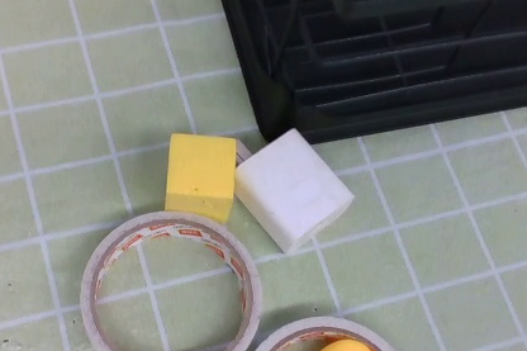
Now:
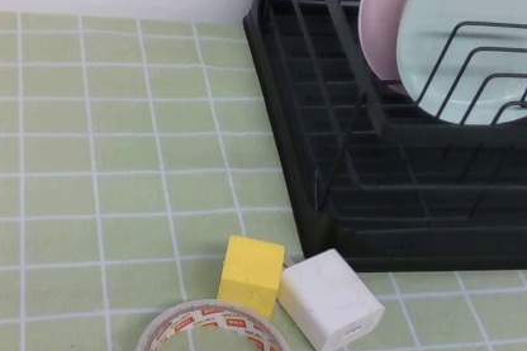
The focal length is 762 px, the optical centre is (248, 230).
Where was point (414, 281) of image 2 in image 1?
[386, 144]
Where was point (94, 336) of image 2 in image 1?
[32, 268]
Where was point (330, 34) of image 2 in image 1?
out of view
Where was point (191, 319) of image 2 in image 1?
[139, 236]
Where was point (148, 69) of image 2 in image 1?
out of view
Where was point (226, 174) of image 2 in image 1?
[158, 30]
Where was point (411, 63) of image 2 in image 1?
out of view
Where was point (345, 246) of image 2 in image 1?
[305, 121]
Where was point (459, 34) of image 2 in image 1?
out of view
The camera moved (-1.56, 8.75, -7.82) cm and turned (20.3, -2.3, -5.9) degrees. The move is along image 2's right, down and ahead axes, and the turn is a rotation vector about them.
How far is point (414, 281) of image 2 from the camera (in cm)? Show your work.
Same point in image 1: (386, 144)
Lens distortion: small
Without the rotation = (386, 144) rotated by (-20.3, 2.3, 5.9) degrees = (416, 435)
Parallax in y = 435 − 281 = 154 px
Pixels from centre = 435 − 230 = 205 px
Depth = (focal length × move down − pixels from centre × move ahead) / parallax = (762 × 8.75 − 205 × (-7.82)) / 154 = (6667.5 − (-1603.1)) / 154 = 8270.6 / 154 = 53.7 cm
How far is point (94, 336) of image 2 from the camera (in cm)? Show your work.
Same point in image 1: (32, 268)
Lens distortion: small
Without the rotation = (32, 268) rotated by (-20.3, 2.3, 5.9) degrees = (32, 530)
Parallax in y = 530 − 336 = 194 px
Pixels from centre = 530 − 230 = 300 px
Depth = (focal length × move down − pixels from centre × move ahead) / parallax = (762 × 8.75 − 300 × (-7.82)) / 194 = (6667.5 − (-2346)) / 194 = 9013.5 / 194 = 46.5 cm
